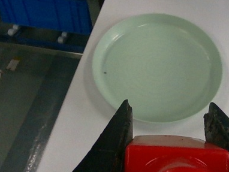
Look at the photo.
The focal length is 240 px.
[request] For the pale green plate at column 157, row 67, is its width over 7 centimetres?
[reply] yes
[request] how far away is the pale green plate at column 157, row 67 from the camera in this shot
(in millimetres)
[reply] Looks like 346 millimetres.
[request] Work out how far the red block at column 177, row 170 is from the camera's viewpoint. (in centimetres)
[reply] It's roughly 6.4 centimetres from the lens.
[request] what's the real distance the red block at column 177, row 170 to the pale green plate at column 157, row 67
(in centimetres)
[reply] That's roughly 28.2 centimetres.
